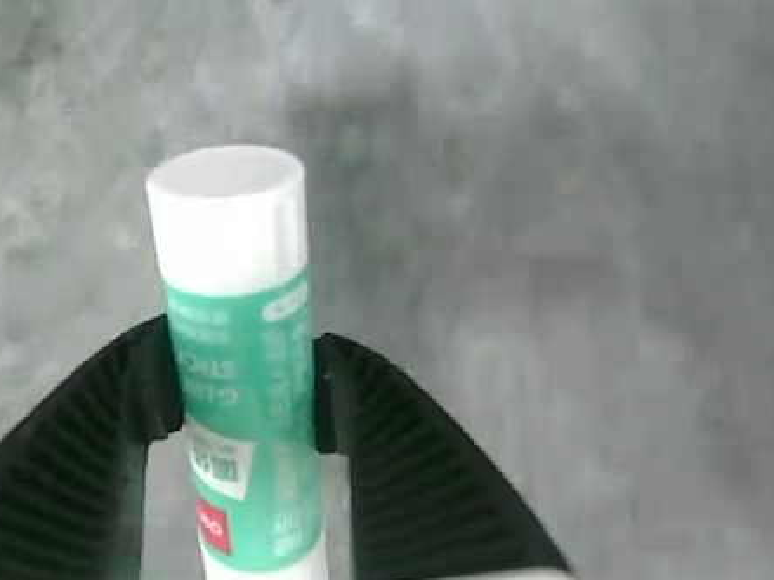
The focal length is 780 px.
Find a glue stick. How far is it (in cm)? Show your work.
Location: (231, 311)
Edge pixels: (183, 396), (313, 390)
Span in pixels = √((313 - 183)² + (396 - 390)²) = 130 px
Physical span ≈ 2.0 cm
Depth = focal length · physical span / span in pixels = 780 · 2.0 / 130 = 12.0 cm
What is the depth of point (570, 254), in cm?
13.6
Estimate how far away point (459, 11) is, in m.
0.117
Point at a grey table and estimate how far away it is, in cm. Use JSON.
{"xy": [557, 14], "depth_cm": 11.7}
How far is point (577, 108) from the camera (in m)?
0.124
